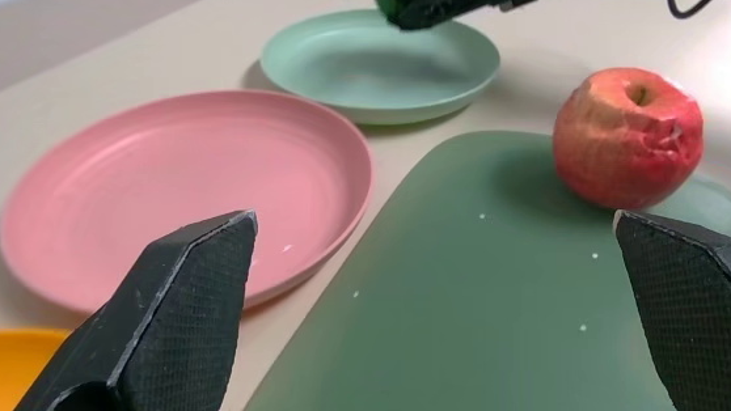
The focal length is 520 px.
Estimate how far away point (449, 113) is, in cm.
38.1
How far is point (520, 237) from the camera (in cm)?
28.0
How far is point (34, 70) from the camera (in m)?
0.44
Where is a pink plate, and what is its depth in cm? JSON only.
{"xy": [163, 165], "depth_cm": 32.3}
